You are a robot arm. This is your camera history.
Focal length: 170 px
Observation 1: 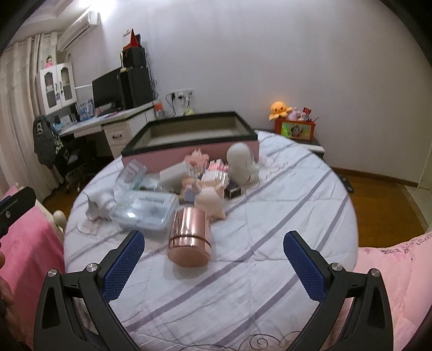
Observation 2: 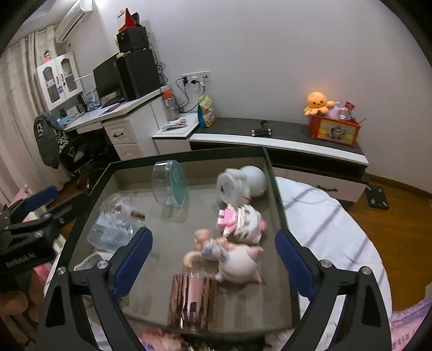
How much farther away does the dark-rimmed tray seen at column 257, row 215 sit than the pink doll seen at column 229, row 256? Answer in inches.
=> 1.6 in
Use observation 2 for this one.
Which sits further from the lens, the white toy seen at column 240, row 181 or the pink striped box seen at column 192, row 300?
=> The white toy
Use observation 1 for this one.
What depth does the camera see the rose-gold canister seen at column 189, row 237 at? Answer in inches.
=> 6.1 in
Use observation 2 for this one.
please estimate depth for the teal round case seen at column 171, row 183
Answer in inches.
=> 8.6 in
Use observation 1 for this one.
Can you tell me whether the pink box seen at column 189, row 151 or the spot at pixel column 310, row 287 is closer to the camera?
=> The spot at pixel column 310, row 287
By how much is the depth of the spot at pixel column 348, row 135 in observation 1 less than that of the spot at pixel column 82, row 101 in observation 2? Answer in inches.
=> 14.5 in
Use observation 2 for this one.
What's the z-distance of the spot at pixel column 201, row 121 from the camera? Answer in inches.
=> 44.6 in
